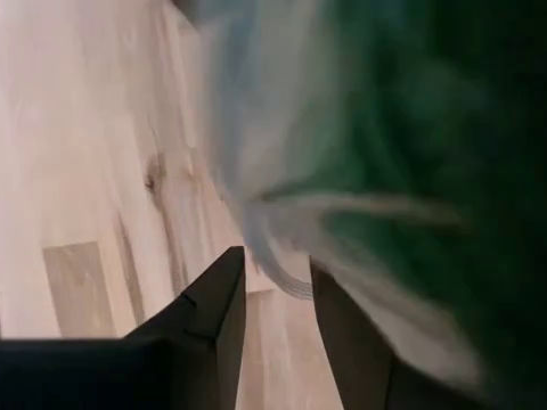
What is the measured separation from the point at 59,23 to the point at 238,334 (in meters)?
0.264

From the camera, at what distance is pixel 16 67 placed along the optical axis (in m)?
0.246

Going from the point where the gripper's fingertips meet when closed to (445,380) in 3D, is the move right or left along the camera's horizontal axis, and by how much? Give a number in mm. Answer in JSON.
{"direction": "right", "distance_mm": 21}

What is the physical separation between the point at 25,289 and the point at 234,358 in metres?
0.258

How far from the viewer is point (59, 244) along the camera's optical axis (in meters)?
0.263

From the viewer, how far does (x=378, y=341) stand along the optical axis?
0.066m

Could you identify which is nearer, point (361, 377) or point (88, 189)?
point (361, 377)

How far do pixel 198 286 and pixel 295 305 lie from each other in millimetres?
218

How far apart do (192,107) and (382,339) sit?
22.8 cm

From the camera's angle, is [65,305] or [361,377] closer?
[361,377]

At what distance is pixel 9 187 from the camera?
0.255 metres

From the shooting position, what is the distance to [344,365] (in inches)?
3.26

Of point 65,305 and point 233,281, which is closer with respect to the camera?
point 233,281

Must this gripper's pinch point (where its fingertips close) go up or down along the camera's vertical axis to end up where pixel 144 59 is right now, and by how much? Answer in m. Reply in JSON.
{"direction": "up", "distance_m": 0.120}

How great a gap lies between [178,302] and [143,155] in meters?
0.214

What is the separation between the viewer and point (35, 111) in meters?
0.251

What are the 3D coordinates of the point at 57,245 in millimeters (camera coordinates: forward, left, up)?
(263, 161, -30)

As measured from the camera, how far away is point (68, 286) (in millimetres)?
267

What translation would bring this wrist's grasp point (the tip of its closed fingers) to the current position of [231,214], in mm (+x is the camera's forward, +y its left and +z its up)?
(160, 32, 11)

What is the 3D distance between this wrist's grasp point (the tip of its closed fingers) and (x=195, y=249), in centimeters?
17.3

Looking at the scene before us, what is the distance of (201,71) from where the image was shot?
10.04 inches

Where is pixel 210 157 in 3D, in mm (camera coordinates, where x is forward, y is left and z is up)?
(264, 46, 34)

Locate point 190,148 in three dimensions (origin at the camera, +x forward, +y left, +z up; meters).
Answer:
(0.263, 0.060, 0.041)

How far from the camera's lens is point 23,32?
24.4 centimetres

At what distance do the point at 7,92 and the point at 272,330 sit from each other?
261 mm
